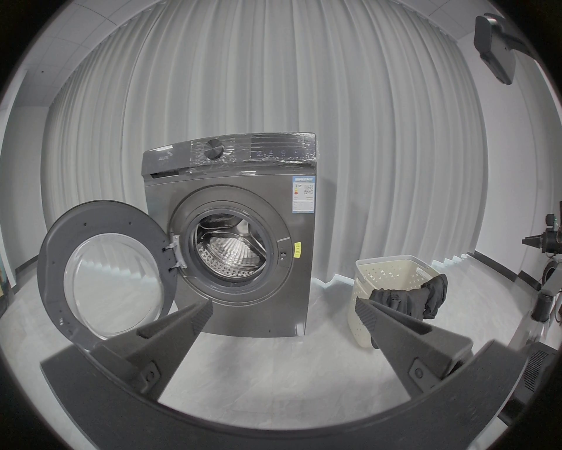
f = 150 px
[request] Which is at less depth: the spot at <296, 297> or the spot at <384, 138>?
[reply] the spot at <296, 297>
[request] Identify whichever of the spot at <261, 84> and the spot at <404, 293> lies farther from the camera.
[reply] the spot at <261, 84>
[request] Estimate the camera's range to the spot at <246, 128>.
[reply] approx. 84.8 centimetres
[request] Need depth of the spot at <209, 105> from the camera.
[reply] approx. 74.8 centimetres
[request] Checking: how far is the spot at <209, 105> from the spot at <404, 293>?
[reply] approx. 136.1 centimetres
[request] How far is the spot at <238, 129> from me, looking through this camera?
[reply] approx. 80.4 centimetres
